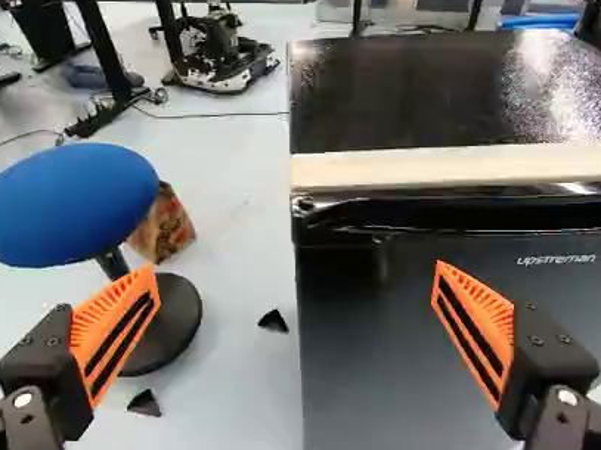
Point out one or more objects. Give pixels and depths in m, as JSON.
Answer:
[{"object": "pale strip", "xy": [516, 165], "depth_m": 0.307}, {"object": "blue stool", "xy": [64, 205], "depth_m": 0.575}]

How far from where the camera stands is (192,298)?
101.8 centimetres

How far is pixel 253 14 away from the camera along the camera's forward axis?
3.356 metres

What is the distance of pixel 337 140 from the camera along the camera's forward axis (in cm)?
34.4

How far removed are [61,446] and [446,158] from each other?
31.7 centimetres

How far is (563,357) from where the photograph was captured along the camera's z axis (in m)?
0.116

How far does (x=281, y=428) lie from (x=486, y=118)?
31.88 inches

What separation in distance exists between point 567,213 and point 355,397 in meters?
0.392

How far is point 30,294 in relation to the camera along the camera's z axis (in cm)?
112.8

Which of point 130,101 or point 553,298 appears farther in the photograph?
point 130,101

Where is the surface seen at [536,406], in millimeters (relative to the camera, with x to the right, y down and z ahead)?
(71, 54, 112)

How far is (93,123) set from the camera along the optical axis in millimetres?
1789

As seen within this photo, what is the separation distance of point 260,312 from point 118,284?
950 mm

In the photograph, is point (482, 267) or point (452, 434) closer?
point (482, 267)

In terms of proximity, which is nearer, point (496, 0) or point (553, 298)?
point (553, 298)

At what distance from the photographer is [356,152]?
32.8 centimetres

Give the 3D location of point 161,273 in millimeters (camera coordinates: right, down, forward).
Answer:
(-422, 146, 1076)

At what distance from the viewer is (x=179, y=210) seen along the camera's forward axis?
1.131 m
